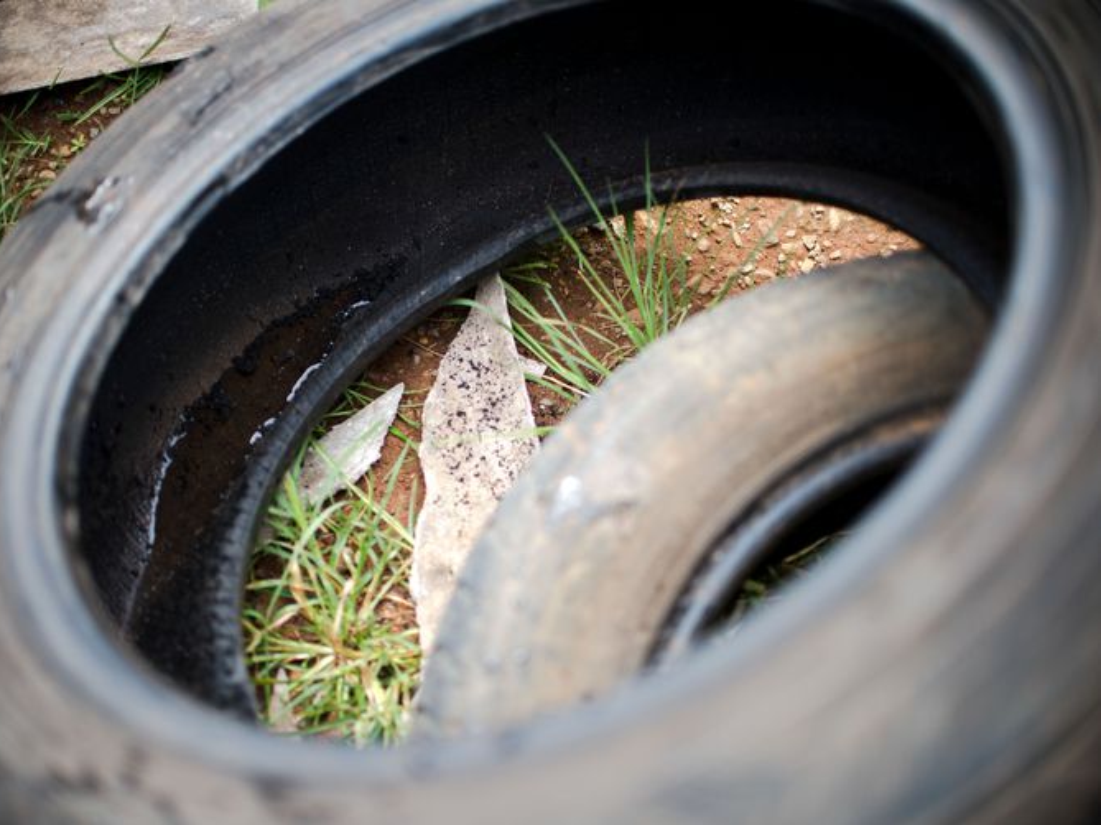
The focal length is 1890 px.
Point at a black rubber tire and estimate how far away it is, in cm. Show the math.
Pixel: (688, 476)
Edge pixels: (417, 718), (945, 269)
Size in pixels = sqrt((945 - 417)**2 + (718 - 269)**2) = 693 px
Physical size ~ 38.0 cm
Distance = focal length * physical size / size in pixels = 1890 * 38.0 / 693 = 103.6 cm
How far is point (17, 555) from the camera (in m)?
0.942
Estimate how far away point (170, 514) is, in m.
1.167
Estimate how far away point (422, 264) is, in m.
1.272
